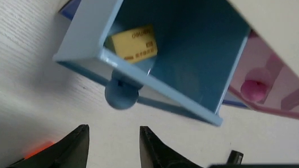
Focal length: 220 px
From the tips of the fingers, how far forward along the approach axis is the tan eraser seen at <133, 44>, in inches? 1.7 in in the pointing direction.
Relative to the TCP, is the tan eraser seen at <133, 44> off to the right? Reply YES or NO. YES
